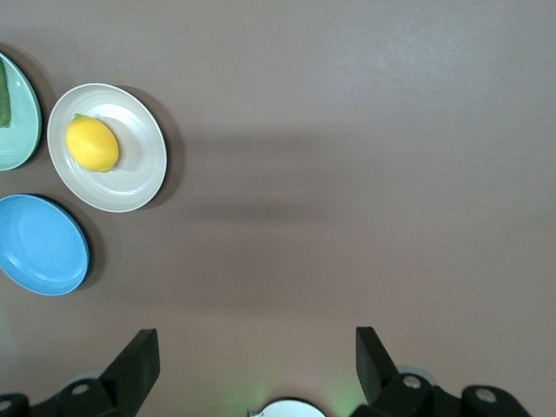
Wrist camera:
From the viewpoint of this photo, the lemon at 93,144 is 0.482 meters away.
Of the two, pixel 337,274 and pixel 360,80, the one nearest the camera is pixel 360,80.
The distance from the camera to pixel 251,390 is 0.657 meters.
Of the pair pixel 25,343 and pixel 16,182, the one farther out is pixel 25,343.
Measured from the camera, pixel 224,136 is 0.502 meters away.
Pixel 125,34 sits 0.478 meters from the camera.
